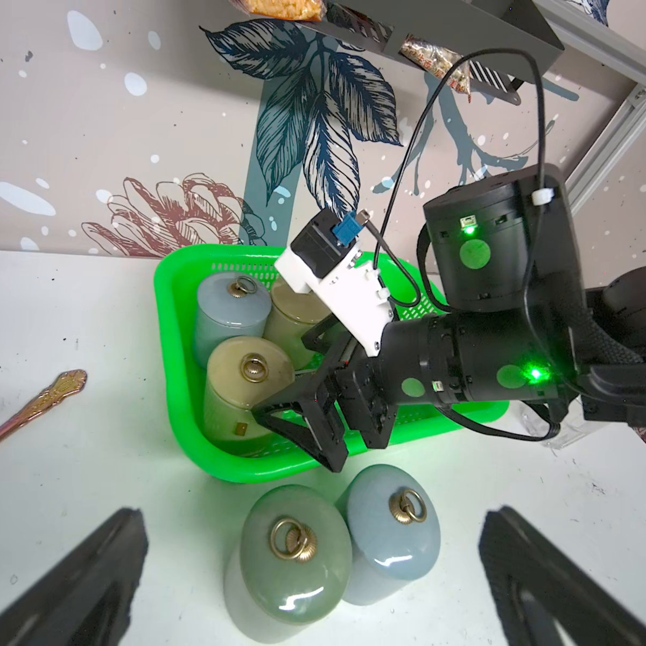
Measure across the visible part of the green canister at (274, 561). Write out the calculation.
True size ~ 7.6 cm
Edge pixels: (236, 546), (344, 589)
Apparent size = sqrt((344 - 236)**2 + (589 - 546)**2) = 116 px
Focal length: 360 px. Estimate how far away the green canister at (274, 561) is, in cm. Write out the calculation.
Distance = focal length * true size / apparent size = 360 * 7.6 / 116 = 23.6 cm
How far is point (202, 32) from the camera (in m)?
0.42
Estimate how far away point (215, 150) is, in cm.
51.2
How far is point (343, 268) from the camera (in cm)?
23.7
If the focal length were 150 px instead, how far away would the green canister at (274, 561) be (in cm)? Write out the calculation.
Distance = focal length * true size / apparent size = 150 * 7.6 / 116 = 9.8 cm
